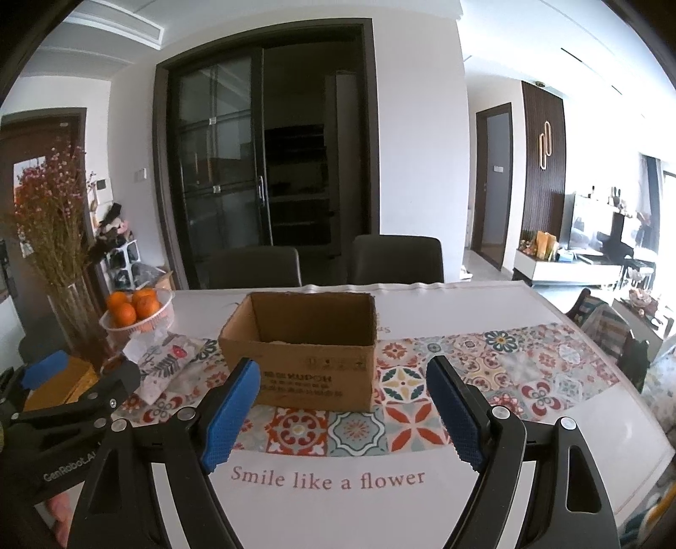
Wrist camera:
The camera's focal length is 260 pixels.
Prompt: How much farther into the scene does the spot at pixel (486, 147) lie than the spot at pixel (334, 96)? [meters] Roughly is fine. Digits only.
Response: 1.5

Prompt: Is the spot at pixel (472, 105) or is the spot at pixel (515, 374) the farther one from the camera?
Response: spot at pixel (472, 105)

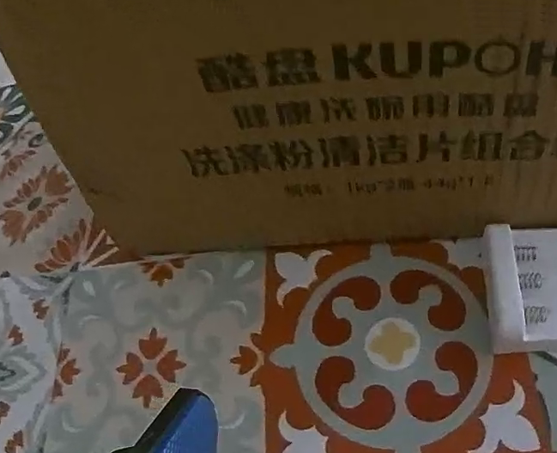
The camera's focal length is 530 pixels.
Prompt: Is the spot at pixel (485, 147) or is the spot at pixel (198, 204) the farther one from the camera?
Response: spot at pixel (198, 204)

